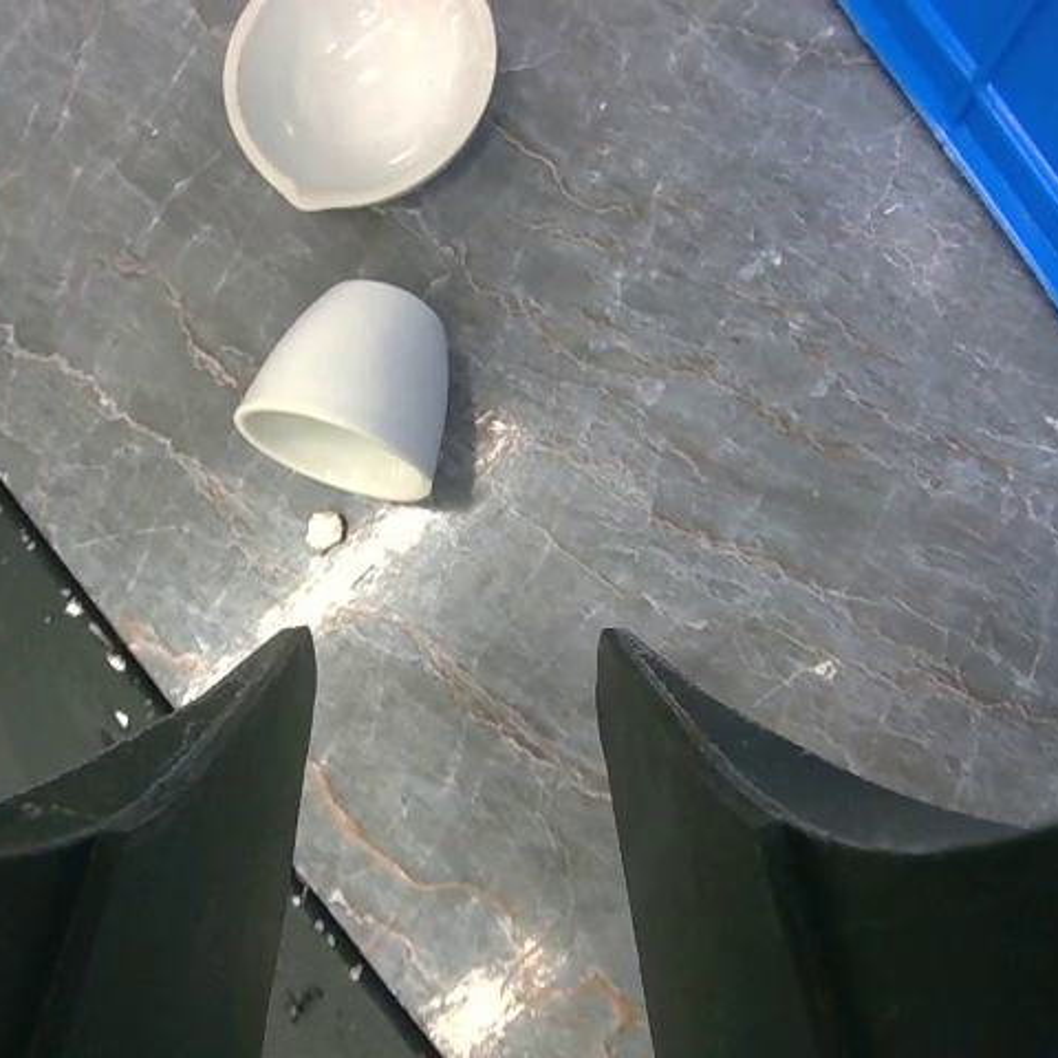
Tell me how wide the small white cup is. Measure in millimeters.
approximately 39 mm
How far back from the lens is the blue bin, in millimeters?
approximately 159 mm
